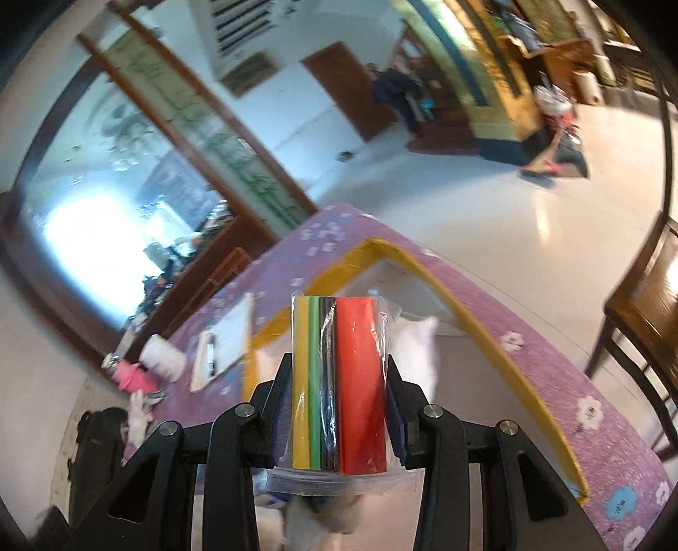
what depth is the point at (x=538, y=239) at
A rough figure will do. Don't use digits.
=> Nine hundred ninety-nine millimetres.
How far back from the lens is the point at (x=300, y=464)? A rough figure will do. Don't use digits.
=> Eighty-eight millimetres.
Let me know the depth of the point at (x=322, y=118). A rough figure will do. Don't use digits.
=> Three thousand seven hundred sixty-one millimetres.
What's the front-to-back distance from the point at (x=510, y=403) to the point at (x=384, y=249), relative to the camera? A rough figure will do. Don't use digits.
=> One hundred sixty-one millimetres.
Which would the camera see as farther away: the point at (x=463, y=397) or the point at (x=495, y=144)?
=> The point at (x=495, y=144).
